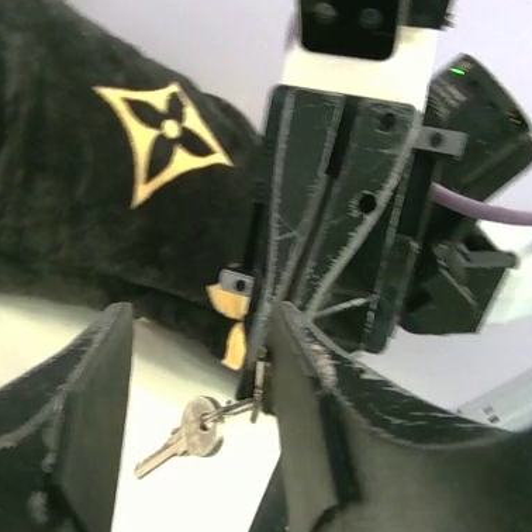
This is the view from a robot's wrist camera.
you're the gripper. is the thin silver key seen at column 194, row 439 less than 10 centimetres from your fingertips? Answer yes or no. yes
